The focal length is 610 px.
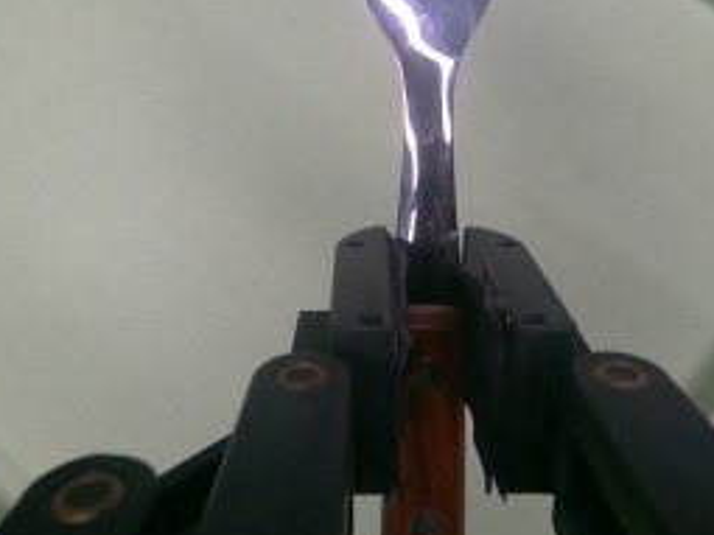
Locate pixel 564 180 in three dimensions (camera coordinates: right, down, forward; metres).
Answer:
(0.064, -0.027, 0.186)

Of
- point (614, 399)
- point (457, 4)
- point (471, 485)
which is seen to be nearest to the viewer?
point (614, 399)

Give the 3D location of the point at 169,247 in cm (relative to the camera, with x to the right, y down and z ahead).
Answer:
(-5.9, -0.6, 19.3)

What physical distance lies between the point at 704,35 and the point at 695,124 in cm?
2.9

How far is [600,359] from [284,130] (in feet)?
0.47

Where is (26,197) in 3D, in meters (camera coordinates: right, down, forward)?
(-0.107, -0.023, 0.198)

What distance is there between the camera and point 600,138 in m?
0.18

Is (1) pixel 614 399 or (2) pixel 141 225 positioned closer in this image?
(1) pixel 614 399

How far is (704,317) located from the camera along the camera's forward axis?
0.18 m

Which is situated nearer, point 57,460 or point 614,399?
point 614,399

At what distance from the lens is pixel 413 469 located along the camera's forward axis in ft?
0.30

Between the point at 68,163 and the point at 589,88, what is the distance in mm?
168

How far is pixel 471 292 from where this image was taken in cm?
8.8

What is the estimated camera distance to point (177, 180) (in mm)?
194

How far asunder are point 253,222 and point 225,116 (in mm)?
36

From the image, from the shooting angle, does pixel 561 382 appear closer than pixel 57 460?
Yes

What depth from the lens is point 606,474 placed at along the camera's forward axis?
6.0 cm

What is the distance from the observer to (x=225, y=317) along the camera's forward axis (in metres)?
0.19

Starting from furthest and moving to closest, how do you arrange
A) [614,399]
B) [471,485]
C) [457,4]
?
[471,485]
[457,4]
[614,399]

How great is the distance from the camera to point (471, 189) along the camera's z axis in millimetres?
188

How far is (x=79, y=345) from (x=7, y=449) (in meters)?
0.04

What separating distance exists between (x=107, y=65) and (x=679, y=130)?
184mm

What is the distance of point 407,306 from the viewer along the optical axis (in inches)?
3.67
